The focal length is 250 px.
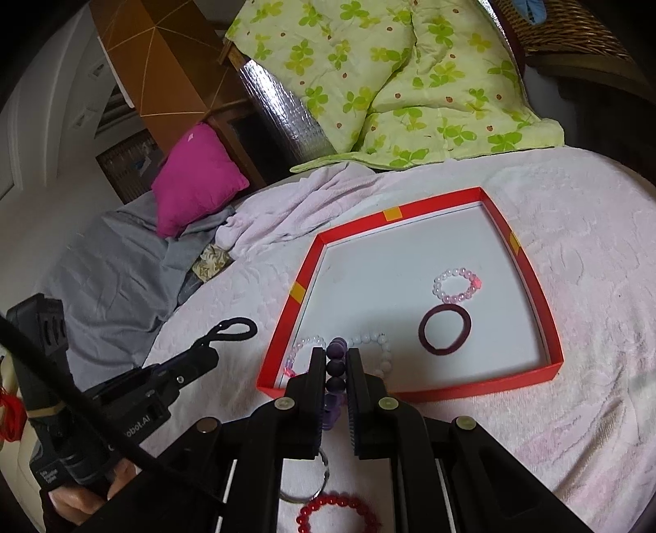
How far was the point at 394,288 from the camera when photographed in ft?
0.891

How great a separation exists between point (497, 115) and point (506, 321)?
2.165 ft

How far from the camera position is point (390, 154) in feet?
1.991

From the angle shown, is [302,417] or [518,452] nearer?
[302,417]

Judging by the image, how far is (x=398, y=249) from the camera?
316 mm

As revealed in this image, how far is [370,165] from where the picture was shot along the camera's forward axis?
0.602 meters

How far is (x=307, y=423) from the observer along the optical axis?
7.2cm

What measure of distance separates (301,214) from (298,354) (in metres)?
0.367

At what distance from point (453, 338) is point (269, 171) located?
0.990 metres

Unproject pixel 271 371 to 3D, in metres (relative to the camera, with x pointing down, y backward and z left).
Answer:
(0.087, -0.251, 0.064)

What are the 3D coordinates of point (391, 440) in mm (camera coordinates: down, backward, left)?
(47, -66, -18)

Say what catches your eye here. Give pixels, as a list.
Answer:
- pink blanket (595, 246)
- red bead bracelet (338, 513)
- pale pink bracelet (456, 285)
- dark red hair tie (445, 331)

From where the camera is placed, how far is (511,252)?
21.5cm

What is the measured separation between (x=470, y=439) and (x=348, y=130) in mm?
876

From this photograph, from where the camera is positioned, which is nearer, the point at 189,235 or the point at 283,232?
the point at 283,232

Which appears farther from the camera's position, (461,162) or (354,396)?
(461,162)

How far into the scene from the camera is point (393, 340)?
22.6cm

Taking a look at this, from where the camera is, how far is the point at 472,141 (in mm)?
485
